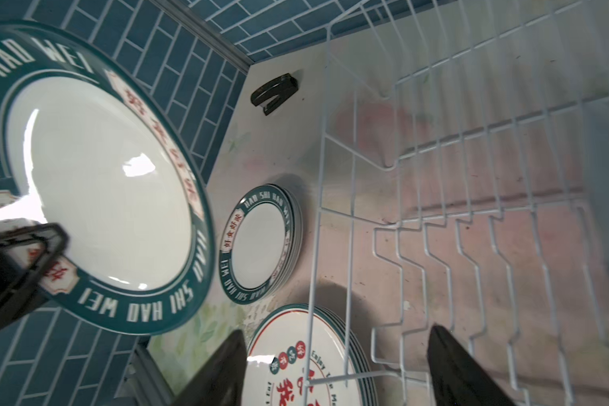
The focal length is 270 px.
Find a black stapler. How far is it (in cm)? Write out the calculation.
Pixel: (281, 87)
Opposite edges: (257, 106), (293, 77)
Span in the image = sqrt((293 - 257)^2 + (106 - 77)^2) = 46 px
True span ≈ 9.9 cm
Depth = focal length * true span / span in the image = 270 * 9.9 / 46 = 58.1 cm
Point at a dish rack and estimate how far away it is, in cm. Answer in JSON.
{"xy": [467, 81], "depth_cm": 34.3}
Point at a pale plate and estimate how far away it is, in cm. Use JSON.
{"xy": [65, 150], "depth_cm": 17.1}
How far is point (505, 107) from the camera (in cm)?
30.5
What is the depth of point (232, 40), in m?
0.72
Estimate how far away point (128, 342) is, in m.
0.63
